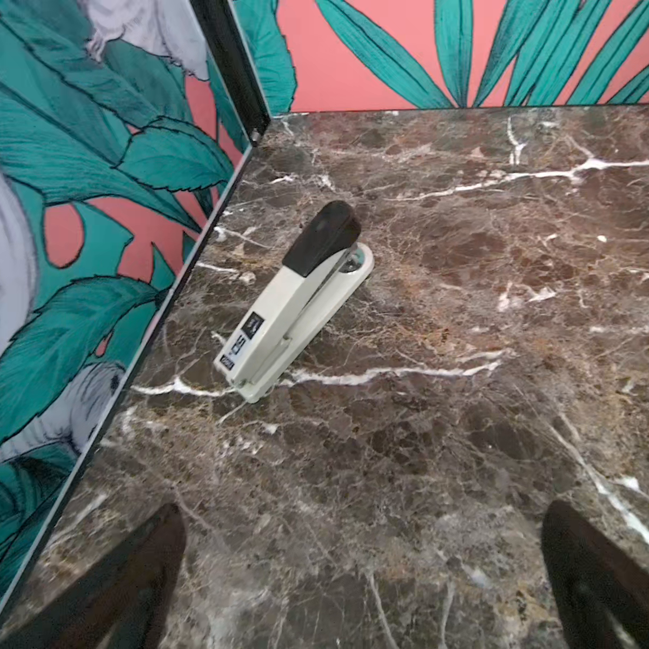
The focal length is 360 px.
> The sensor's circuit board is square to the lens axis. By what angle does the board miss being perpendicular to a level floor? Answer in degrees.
~56 degrees
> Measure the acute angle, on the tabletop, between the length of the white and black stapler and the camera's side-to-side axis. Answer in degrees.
~48 degrees
